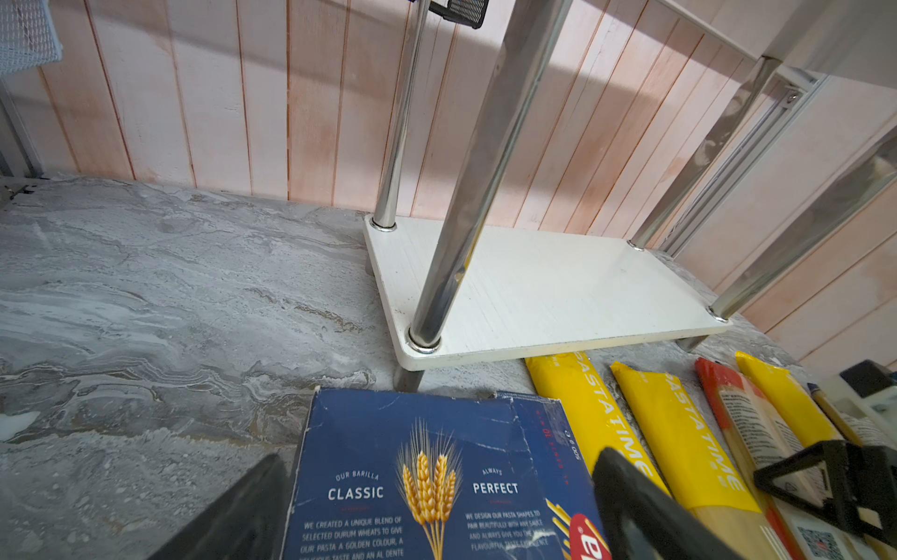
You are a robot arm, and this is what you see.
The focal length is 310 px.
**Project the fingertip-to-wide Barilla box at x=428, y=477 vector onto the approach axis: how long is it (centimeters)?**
4.6 centimeters.

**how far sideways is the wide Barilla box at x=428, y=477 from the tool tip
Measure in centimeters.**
Approximately 0.8 centimeters left.

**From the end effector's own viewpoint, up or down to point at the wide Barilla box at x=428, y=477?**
Down, in the image.

